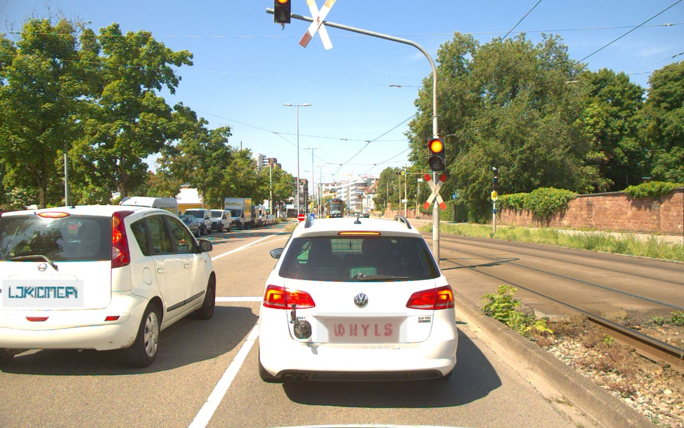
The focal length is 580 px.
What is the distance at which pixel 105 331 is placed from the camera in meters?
5.13

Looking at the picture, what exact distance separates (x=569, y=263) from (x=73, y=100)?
20.5 meters

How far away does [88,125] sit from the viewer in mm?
31118

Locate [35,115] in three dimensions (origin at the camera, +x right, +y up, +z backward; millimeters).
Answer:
(-12269, 3562, -22638)

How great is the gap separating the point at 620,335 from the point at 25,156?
74.4ft

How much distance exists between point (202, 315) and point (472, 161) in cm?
4682

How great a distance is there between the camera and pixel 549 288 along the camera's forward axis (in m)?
10.1

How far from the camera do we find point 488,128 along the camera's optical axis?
53.4 m

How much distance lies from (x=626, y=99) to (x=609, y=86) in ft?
9.79

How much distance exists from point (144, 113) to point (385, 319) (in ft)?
98.5

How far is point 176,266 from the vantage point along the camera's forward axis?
6.50 metres

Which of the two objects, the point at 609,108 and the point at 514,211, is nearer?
the point at 514,211

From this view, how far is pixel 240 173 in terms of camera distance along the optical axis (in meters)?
65.9

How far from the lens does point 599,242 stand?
19.0 meters

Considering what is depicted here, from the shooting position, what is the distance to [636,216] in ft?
92.2

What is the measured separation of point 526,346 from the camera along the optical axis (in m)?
6.15

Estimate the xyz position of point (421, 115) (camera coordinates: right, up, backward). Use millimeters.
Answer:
(7737, 9457, -60132)

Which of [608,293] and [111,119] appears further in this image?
[111,119]

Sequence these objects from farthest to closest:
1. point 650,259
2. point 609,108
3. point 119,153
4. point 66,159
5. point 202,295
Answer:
point 609,108 → point 119,153 → point 66,159 → point 650,259 → point 202,295

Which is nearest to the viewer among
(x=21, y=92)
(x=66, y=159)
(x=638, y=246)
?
(x=638, y=246)

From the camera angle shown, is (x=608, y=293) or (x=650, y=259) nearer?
(x=608, y=293)

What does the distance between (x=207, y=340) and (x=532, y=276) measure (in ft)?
24.6

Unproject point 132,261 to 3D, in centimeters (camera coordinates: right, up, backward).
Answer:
(-203, -46, -545)
